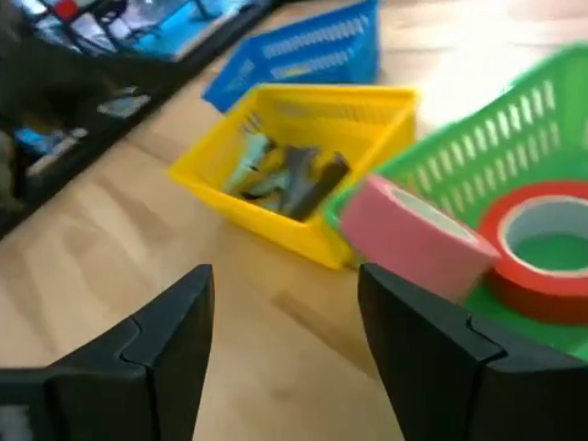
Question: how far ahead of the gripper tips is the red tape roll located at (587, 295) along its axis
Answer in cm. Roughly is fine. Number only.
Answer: 3

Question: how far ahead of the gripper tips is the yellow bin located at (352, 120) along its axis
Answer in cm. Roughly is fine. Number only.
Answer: 19

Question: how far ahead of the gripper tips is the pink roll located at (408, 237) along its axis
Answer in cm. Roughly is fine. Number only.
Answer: 5

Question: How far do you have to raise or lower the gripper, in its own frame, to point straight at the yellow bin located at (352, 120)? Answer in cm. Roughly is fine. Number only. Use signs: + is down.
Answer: -2

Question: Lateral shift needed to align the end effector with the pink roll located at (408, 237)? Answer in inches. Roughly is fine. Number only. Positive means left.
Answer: -2

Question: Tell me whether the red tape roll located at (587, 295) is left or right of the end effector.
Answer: right

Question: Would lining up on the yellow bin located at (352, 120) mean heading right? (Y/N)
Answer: Y.

